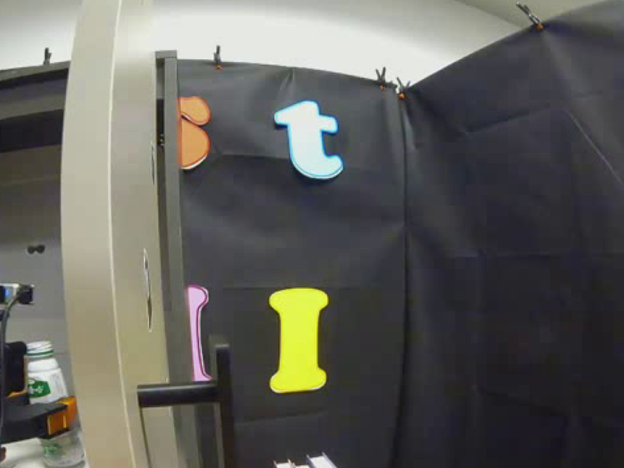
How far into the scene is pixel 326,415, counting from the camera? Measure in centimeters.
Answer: Close to 104.7 centimeters.
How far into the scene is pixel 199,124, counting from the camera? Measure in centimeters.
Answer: Close to 109.1 centimeters.
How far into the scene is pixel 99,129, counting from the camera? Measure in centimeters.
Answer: Close to 10.8 centimeters.
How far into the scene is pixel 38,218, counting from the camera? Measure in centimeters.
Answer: Close to 68.8 centimeters.
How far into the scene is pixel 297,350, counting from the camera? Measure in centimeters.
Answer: Close to 105.7 centimeters.
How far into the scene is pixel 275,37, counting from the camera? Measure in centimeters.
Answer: Close to 125.6 centimeters.
